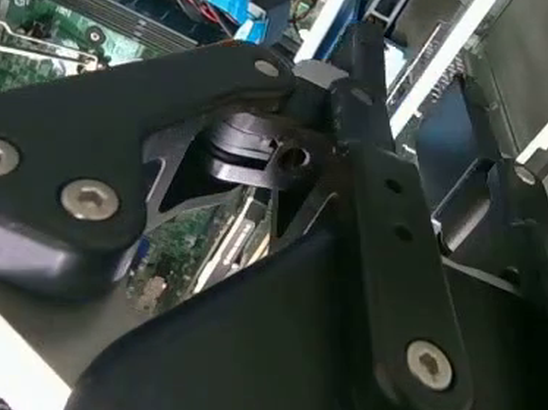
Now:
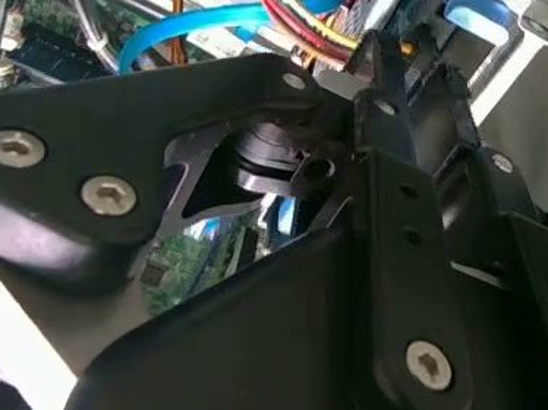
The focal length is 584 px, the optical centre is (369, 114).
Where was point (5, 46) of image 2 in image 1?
out of view
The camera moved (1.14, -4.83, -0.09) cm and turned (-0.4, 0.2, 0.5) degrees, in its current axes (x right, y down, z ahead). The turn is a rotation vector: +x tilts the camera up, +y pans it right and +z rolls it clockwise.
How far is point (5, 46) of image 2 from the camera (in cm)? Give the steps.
In image 1: out of view, so can't triangulate
Estimated depth ≈ 29.2 cm
